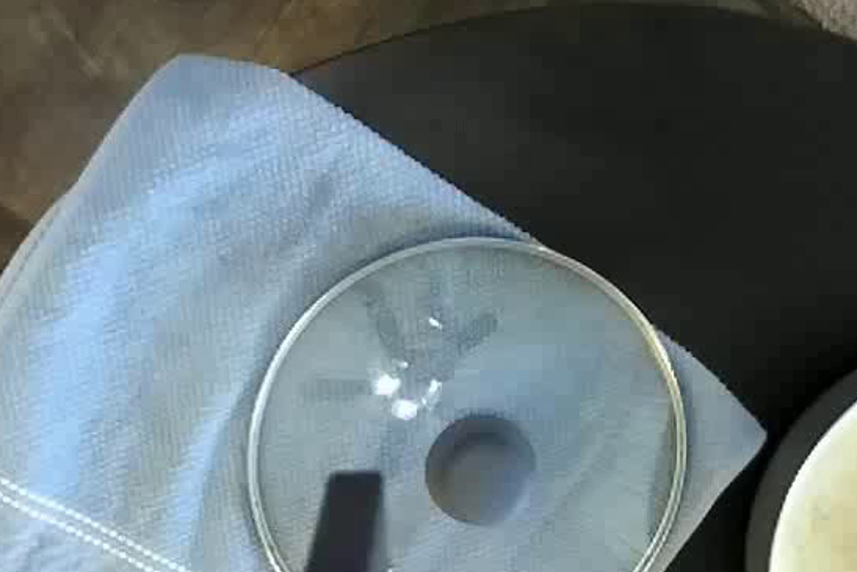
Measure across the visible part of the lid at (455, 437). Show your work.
Real size ≈ 26.3 cm
Edges: (291, 331), (650, 563)
Size in pixels = √((650 - 291)² + (563 - 331)²) = 427 px
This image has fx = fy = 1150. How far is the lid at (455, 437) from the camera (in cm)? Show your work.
Distance = focal length · real size / size in pixels = 1150 · 26.3 / 427 = 70.8 cm
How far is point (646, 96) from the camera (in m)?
0.679
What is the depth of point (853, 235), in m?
0.712
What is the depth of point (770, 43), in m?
0.685
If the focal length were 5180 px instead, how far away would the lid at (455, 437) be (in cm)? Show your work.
Distance = focal length · real size / size in pixels = 5180 · 26.3 / 427 = 319.0 cm
